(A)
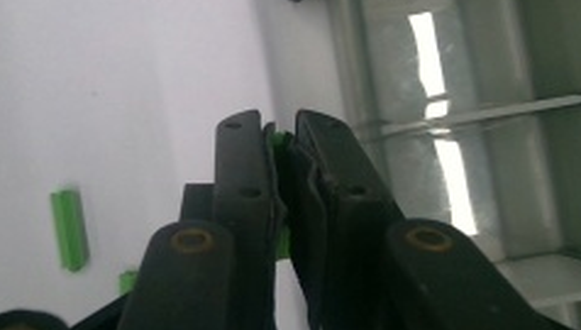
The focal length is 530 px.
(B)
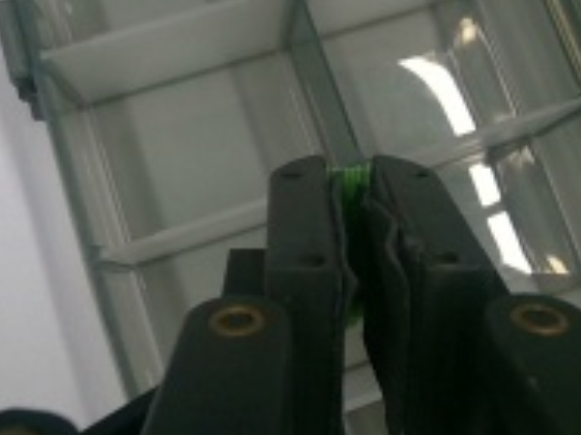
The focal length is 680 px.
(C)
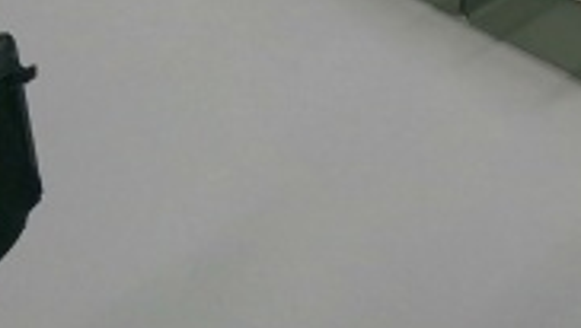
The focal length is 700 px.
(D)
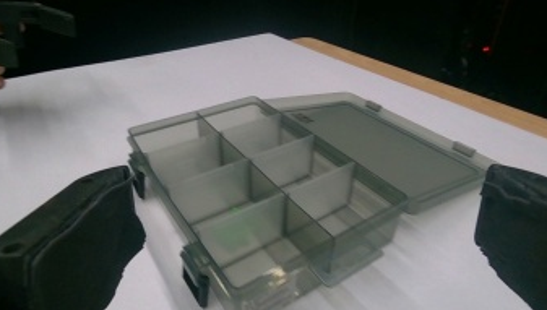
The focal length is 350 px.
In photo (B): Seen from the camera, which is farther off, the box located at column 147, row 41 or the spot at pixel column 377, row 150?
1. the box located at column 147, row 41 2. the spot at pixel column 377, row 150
2.
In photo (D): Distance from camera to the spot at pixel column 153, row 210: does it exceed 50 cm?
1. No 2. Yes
1.
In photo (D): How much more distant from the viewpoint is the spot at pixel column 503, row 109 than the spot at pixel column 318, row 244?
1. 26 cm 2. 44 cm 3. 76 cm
1.
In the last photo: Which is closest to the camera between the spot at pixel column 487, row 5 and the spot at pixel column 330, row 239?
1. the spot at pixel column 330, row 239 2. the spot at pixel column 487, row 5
1.
